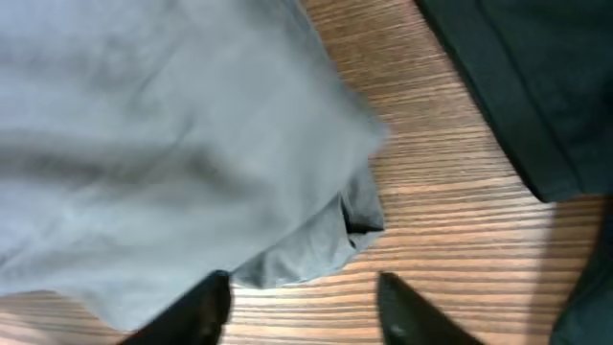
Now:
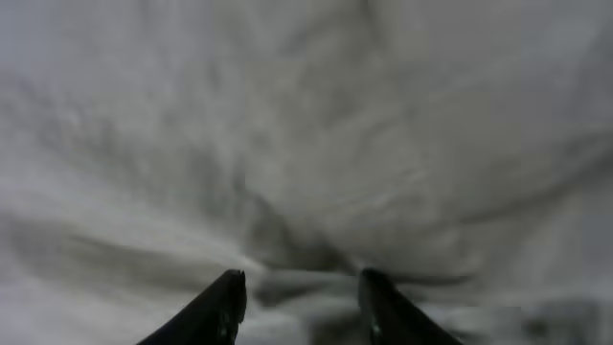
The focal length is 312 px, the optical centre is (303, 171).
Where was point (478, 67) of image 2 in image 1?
out of view
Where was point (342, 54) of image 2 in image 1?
out of view
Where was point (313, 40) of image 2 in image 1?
out of view
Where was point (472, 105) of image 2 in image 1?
out of view
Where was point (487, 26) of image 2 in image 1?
out of view
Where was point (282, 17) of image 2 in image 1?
out of view
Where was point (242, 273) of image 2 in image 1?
on the gripper
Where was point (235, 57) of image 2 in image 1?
out of view
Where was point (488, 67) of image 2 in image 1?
out of view
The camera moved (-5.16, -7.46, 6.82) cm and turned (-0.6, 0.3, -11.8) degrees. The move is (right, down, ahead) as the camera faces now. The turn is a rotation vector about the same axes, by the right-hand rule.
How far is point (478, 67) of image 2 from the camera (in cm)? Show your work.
Same point in image 1: out of view, so can't triangulate
Estimated depth ~ 6.6 cm
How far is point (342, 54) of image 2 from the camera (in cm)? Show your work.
Same point in image 1: out of view, so can't triangulate
Estimated depth ~ 7.4 cm
